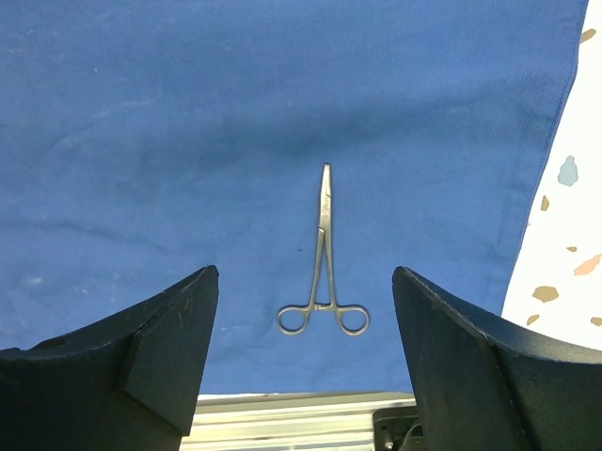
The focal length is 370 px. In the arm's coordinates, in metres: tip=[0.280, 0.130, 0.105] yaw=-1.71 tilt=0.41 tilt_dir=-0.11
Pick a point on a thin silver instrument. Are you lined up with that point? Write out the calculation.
Thin silver instrument: pixel (324, 229)
Going straight down, the gripper lands at: (308, 194)
Gap right in the picture ≈ 0.010 m
Gap up in the picture ≈ -0.026 m
Picture right, in the arm's axes = (cos(yaw), sin(yaw)) = (cos(-1.71), sin(-1.71)) = (-0.139, -0.990)
Picture up, in the arm's axes = (-sin(yaw), cos(yaw)) = (0.990, -0.139)
Move = gap right × picture right + gap up × picture up = 0.010 × (-0.139, -0.990) + (-0.026) × (0.990, -0.139) = (-0.027, -0.006) m
New position = tip + move = (0.280, 0.130) + (-0.027, -0.006) = (0.253, 0.124) m
Distance to move = √((-0.027)² + (-0.006)²) = 0.028 m
Lined up (within 0.02 m)? 0.028 ≥ 0.02, so no
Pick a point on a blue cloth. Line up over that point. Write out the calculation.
Blue cloth: pixel (170, 129)
Going straight down, the gripper lands at: (308, 194)
Gap right in the picture ≈ -0.077 m
Gap up in the picture ≈ 0.042 m
Picture right, in the arm's axes = (cos(yaw), sin(yaw)) = (cos(-1.71), sin(-1.71)) = (-0.139, -0.990)
Picture up, in the arm's axes = (-sin(yaw), cos(yaw)) = (0.990, -0.139)
Move = gap right × picture right + gap up × picture up = -0.077 × (-0.139, -0.990) + 0.042 × (0.990, -0.139) = (0.052, 0.070) m
New position = tip + move = (0.280, 0.130) + (0.052, 0.070) = (0.332, 0.200) m
Distance to move = √(0.052² + 0.070²) = 0.087 m
Lined up already (within 0.02 m)? 0.087 ≥ 0.02, so no
